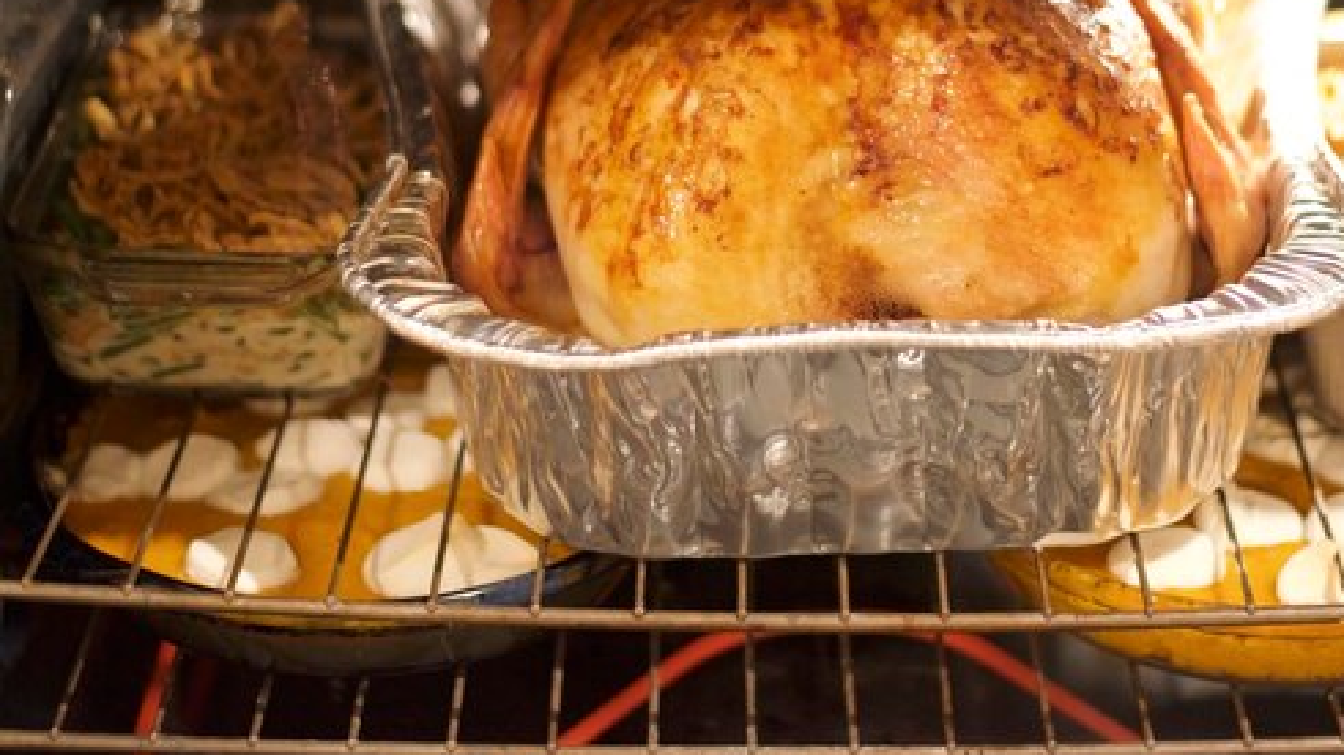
Work out how far the toasted marshmallow at (458,562) is from the camera's viewpoint. (Unit: centimetres) Round it.

94

How far from the roasted turkey at (849,113) is the toasted marshmallow at (458,562) (centimetres)? Round it.

21

How far from the camera would you say the aluminum foil roasting pan at (849,387) is (centimetres)? Round it.

84

What's the range from the camera to the roasted turkey at (849,113) (centimetres)? Round it.

90

Distance between the surface at (1145,151) and the aluminum foil roasting pan at (849,387) please
(Unit: centimetres) Round it.

14

